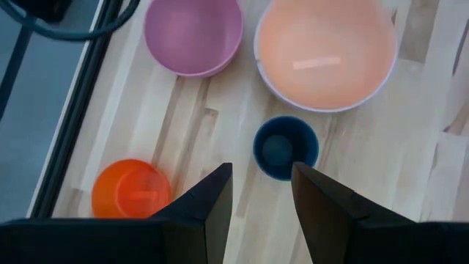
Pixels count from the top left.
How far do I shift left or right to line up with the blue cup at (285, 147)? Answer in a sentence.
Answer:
Measured left/right from the fingertips, the blue cup at (285, 147) sits 2.6 inches to the right.
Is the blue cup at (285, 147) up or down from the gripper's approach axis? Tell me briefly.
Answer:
Go down.
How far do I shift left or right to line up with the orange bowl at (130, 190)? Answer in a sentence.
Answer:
Measured left/right from the fingertips, the orange bowl at (130, 190) sits 7.5 inches to the left.
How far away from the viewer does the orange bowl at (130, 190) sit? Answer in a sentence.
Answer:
The orange bowl at (130, 190) appears at a camera distance of 15.7 inches.
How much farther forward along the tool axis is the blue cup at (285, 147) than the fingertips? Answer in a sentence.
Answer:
Along where the gripper points, the separation between its tips and the blue cup at (285, 147) is 9.9 inches.
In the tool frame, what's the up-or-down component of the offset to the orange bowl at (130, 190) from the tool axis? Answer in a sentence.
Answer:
Relative to where the jaws point in the wrist view, the orange bowl at (130, 190) is 6.7 inches down.
